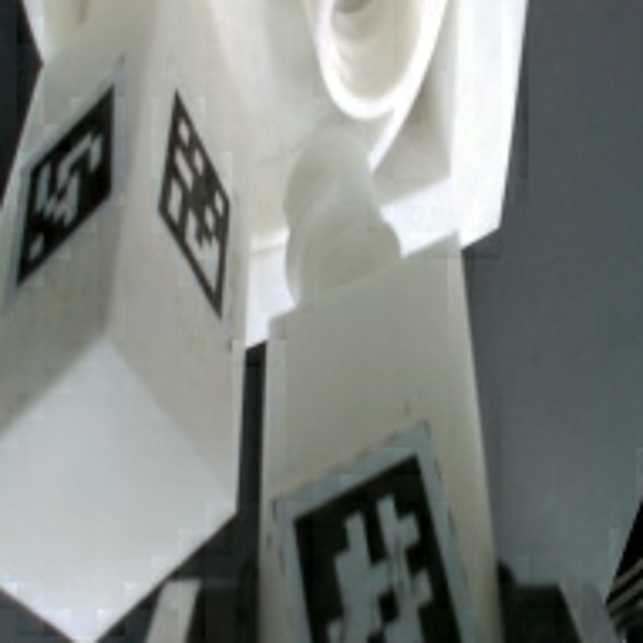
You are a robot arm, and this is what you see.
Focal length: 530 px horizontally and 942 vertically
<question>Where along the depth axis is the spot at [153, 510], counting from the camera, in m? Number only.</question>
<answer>0.096</answer>
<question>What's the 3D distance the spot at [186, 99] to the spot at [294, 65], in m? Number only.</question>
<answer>0.054</answer>
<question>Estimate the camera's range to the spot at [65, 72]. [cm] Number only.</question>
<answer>11.6</answer>
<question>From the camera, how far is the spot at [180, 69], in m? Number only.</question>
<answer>0.114</answer>
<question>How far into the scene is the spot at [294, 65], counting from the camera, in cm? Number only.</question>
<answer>16.1</answer>
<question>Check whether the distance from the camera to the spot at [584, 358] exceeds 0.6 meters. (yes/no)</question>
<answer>No.</answer>
